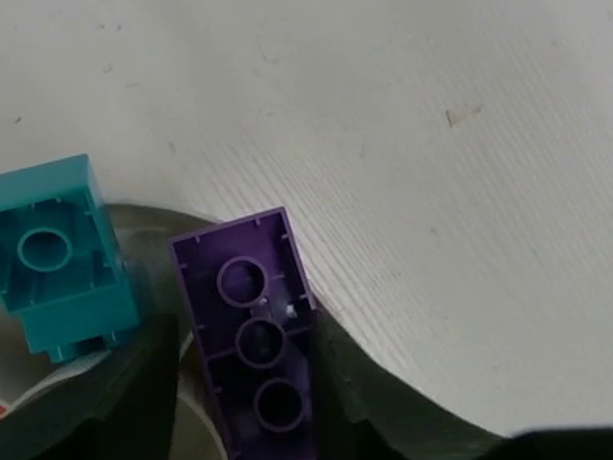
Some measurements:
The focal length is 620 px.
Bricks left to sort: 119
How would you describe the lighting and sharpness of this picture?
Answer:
Dim and slightly soft
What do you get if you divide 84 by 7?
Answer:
Dividing 84 by 7 gives 12.
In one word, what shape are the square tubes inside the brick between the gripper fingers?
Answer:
Round
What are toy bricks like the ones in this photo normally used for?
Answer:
They are snapped together to build things during play.
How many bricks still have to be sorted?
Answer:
There are 119 bricks left to sort.
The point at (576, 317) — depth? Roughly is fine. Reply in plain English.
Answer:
Along the camera's viewing axis, the point at (576, 317) is 29 cm out.
